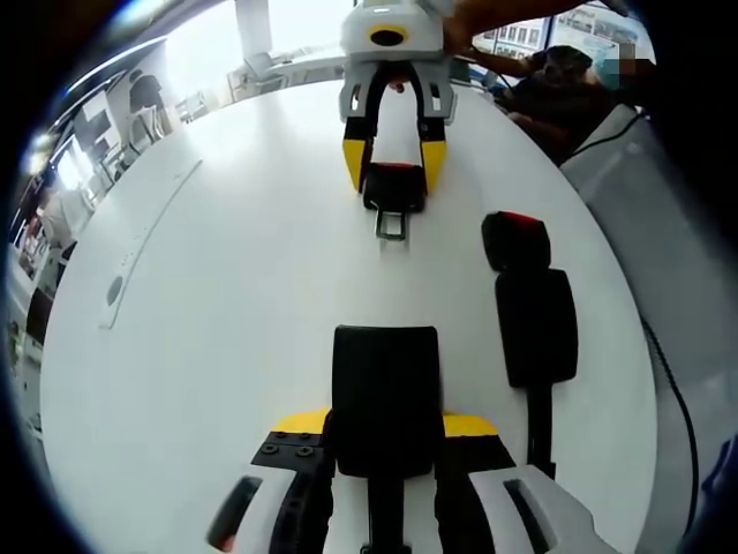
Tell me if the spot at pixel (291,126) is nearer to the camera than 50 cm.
Yes
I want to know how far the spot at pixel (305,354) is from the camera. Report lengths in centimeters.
~14.7 cm
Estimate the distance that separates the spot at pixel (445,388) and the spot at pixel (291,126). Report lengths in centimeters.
~41.7 cm
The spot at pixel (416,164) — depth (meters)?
~0.242 m
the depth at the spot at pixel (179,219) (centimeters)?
~21.6 cm
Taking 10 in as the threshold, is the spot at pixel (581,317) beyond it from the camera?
No
